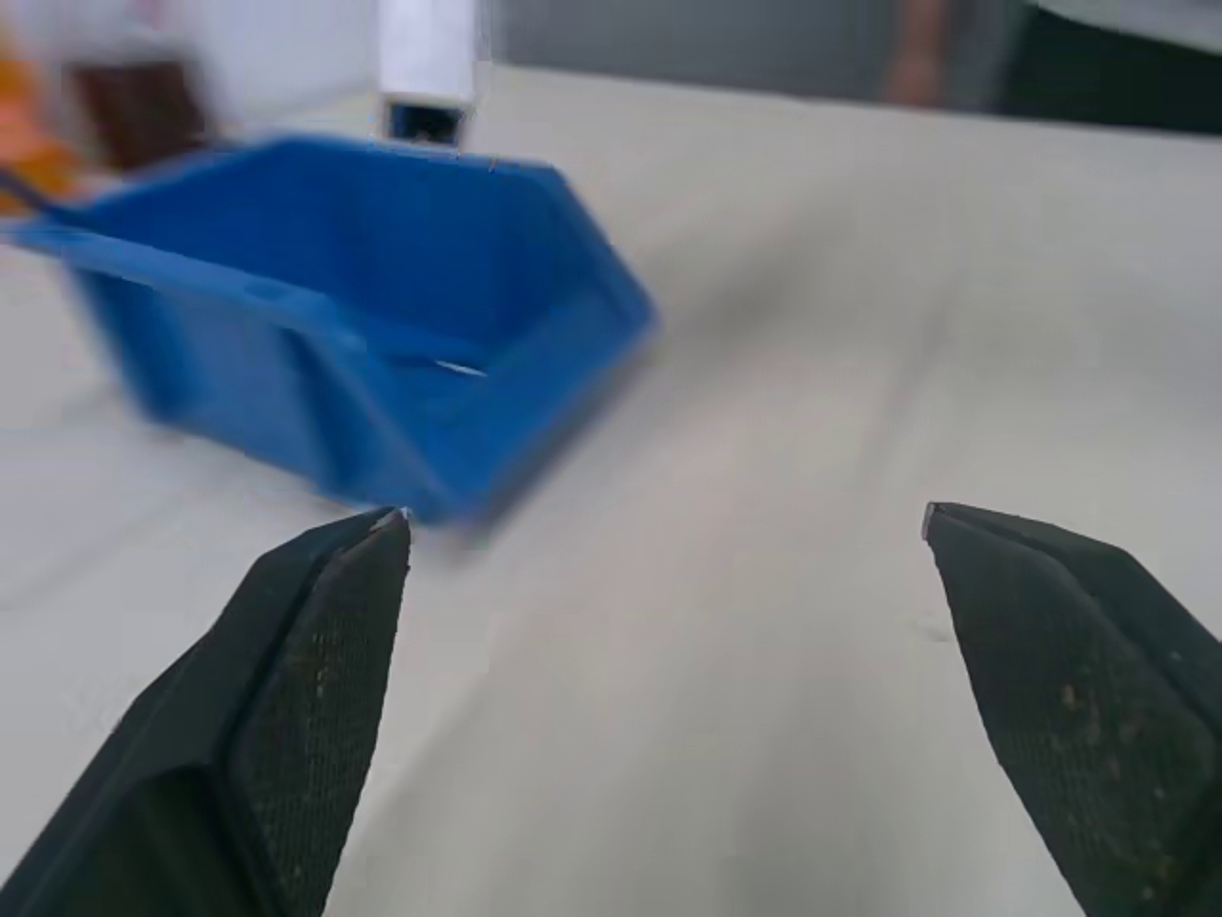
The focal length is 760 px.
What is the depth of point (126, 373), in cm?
24.4
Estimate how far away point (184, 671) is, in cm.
6.3
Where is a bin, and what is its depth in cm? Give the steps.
Pixel: (287, 413)
Edge pixels: (79, 285), (623, 362)
Span in pixels = √((623 - 79)² + (362 - 285)²) = 549 px
Actual span ≈ 17.2 cm
Depth = focal length · actual span / span in pixels = 760 · 17.2 / 549 = 23.8 cm
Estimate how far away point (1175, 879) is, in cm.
6.0
